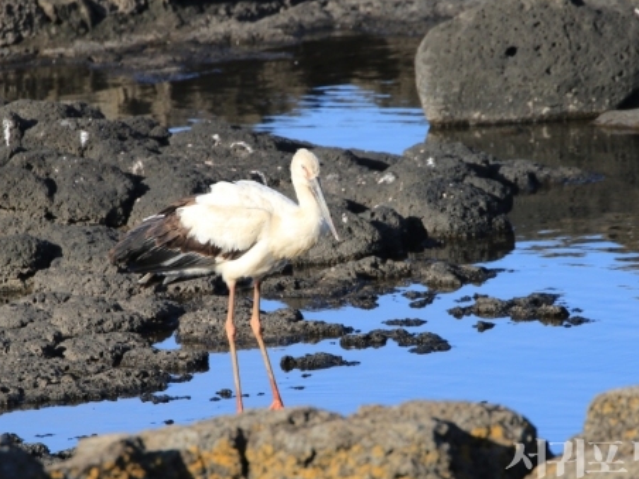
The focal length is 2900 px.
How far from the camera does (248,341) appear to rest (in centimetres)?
2103

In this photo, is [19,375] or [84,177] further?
[84,177]

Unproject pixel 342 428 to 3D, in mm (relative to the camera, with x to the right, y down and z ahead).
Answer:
(82, 668, 10225)

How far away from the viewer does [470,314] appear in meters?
22.1

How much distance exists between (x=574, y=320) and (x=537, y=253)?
429 centimetres

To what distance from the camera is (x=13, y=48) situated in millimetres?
51638

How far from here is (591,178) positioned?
103 ft

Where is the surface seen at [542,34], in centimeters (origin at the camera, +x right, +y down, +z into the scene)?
(279, -257, 3634)

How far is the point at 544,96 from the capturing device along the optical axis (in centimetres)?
3734

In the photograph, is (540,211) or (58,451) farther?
(540,211)

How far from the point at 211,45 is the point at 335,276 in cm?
2864

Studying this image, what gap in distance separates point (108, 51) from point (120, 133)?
21000mm

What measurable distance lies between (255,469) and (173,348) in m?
10.6

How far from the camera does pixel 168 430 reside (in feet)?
34.4

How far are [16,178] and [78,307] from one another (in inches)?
227

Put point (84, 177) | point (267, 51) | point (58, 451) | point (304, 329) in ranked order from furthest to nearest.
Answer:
point (267, 51) > point (84, 177) > point (304, 329) > point (58, 451)

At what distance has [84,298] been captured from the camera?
21.6m

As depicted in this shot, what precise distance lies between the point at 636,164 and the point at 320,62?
17246mm

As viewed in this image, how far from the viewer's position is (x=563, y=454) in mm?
10404

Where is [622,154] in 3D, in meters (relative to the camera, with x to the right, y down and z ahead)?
(3.55, -0.99, 34.00)

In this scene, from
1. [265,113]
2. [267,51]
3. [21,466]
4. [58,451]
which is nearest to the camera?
[21,466]

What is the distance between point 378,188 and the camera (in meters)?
28.2

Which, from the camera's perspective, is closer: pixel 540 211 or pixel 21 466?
pixel 21 466
